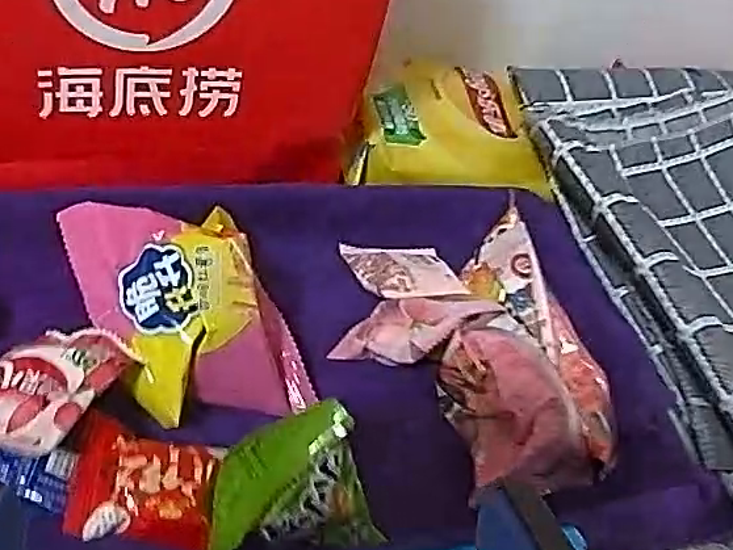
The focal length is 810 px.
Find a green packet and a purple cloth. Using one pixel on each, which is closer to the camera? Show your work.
Green packet: pixel (287, 490), depth ≈ 26.9 cm
Purple cloth: pixel (405, 444), depth ≈ 35.1 cm
Compare the depths: 26.9 < 35.1
Answer: green packet
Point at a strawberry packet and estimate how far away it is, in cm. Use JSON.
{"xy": [30, 391], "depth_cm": 30.5}
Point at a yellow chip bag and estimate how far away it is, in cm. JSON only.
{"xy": [438, 135], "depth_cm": 45.6}
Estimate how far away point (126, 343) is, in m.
0.323
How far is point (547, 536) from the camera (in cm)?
9.7
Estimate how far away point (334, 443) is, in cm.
27.1
